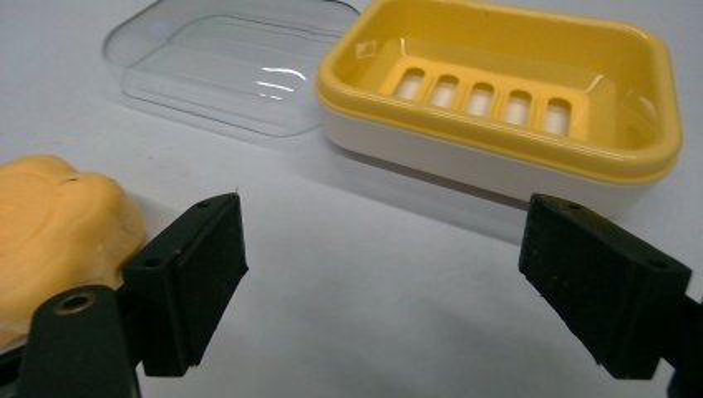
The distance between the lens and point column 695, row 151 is 159 mm.
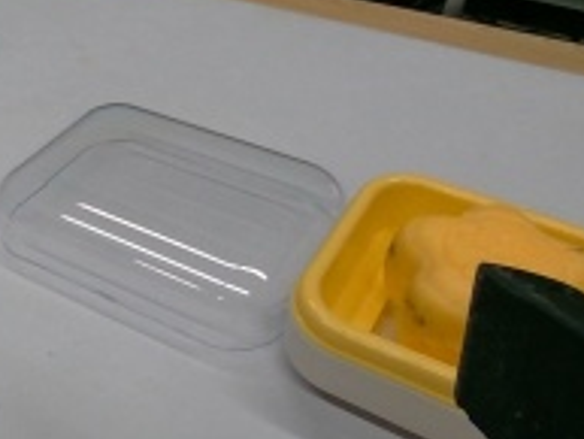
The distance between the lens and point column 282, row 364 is 231 mm.
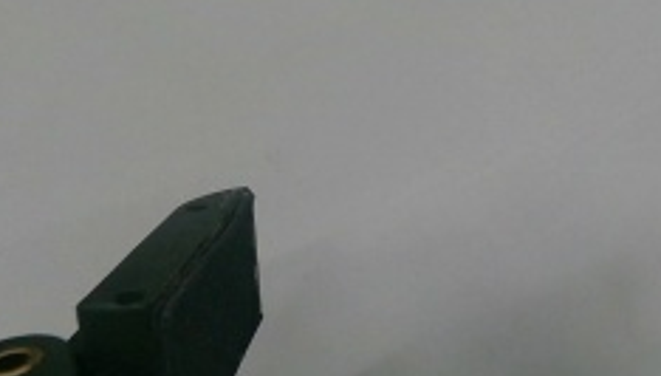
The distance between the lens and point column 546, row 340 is 167 mm.
